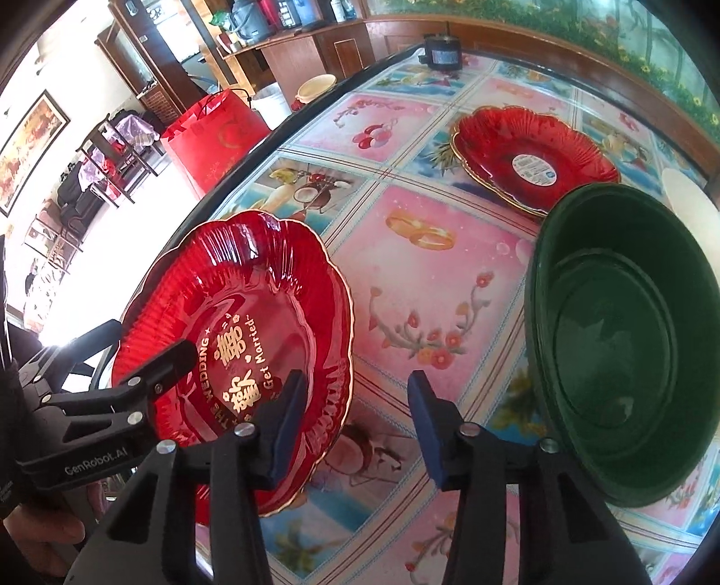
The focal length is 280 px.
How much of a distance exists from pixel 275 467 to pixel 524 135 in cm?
31.3

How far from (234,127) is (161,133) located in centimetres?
405.0

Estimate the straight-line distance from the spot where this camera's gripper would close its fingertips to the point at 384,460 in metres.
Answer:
0.053

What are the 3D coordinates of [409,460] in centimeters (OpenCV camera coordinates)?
(2.8, 8.6, 13.5)

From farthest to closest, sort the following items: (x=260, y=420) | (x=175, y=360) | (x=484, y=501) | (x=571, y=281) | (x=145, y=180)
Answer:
1. (x=145, y=180)
2. (x=571, y=281)
3. (x=175, y=360)
4. (x=260, y=420)
5. (x=484, y=501)

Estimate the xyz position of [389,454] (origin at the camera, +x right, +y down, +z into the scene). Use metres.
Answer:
(0.018, 0.084, 0.139)

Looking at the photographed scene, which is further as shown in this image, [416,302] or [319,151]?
[319,151]

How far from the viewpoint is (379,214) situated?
20.3 centimetres

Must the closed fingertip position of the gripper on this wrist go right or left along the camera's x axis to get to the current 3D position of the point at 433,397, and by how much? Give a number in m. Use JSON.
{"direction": "right", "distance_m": 0.026}

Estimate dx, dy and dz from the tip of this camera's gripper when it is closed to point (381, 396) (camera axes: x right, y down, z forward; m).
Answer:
(0.013, 0.016, 0.024)

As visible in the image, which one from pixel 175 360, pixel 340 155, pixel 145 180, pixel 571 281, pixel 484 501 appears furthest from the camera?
pixel 145 180

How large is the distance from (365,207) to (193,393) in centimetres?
19.7

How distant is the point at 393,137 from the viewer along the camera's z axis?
24.0cm

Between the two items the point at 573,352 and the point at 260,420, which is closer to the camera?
the point at 260,420

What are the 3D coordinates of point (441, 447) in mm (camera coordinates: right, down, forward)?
(24, 41, 70)

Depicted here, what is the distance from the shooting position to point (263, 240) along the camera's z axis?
0.180 metres

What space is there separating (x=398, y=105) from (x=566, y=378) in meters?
0.325

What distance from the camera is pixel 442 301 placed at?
0.166 metres

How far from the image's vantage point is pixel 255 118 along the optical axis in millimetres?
494

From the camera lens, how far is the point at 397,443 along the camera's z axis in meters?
0.140

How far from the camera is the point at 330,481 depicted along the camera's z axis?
0.454 feet

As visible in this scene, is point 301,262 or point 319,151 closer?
point 301,262

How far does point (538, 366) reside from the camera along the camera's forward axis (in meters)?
0.085

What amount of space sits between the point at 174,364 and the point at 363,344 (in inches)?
4.29

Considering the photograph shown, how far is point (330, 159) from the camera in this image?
0.246 metres

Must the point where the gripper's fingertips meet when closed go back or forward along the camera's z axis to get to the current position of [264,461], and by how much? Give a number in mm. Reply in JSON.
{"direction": "back", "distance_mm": 63}

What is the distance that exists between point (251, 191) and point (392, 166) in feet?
0.473
